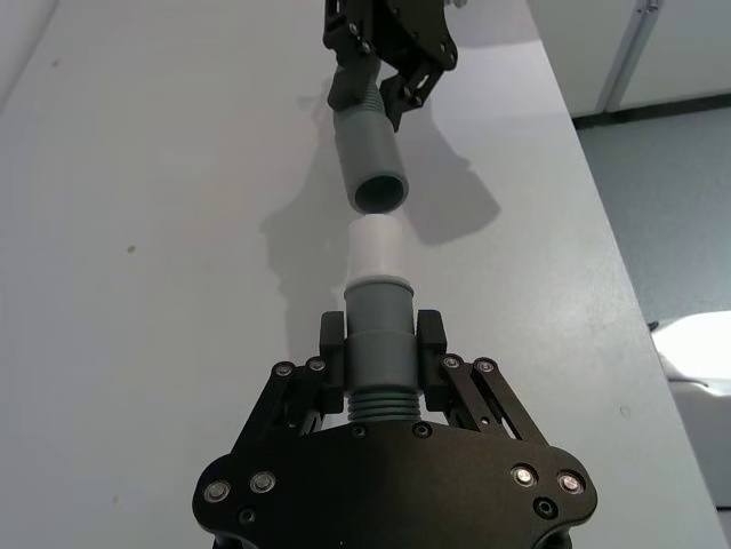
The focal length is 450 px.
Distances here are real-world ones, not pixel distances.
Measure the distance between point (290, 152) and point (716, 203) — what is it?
112.6 centimetres

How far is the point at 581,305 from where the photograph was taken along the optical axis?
0.249 metres

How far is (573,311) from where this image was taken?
0.247 meters

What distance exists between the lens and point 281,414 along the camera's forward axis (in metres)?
0.140

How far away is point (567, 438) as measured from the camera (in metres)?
0.216

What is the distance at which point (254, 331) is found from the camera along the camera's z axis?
252 mm

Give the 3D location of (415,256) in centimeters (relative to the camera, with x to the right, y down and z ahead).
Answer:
(3.0, -1.2, 27.1)

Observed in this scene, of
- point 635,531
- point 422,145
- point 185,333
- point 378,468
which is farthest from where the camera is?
point 422,145

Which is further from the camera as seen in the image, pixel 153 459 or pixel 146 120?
pixel 146 120

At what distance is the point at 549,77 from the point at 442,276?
0.194 meters

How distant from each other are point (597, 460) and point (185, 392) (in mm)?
207

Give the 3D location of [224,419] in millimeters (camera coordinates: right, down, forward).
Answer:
(-71, 72, 227)

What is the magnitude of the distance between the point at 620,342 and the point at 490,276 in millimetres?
76

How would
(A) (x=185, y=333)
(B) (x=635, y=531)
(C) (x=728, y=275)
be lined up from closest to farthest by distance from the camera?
(B) (x=635, y=531)
(A) (x=185, y=333)
(C) (x=728, y=275)

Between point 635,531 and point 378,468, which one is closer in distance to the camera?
point 378,468

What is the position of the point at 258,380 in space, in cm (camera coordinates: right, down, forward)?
(-5.6, 5.5, 23.7)

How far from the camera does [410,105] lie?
23.4 cm

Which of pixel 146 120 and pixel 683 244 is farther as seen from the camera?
pixel 683 244

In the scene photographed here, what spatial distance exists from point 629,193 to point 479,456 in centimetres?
115.1

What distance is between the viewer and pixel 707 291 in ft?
3.053

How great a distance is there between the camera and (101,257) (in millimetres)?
279

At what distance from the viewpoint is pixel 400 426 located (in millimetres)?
119

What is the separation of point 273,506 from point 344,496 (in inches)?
0.62
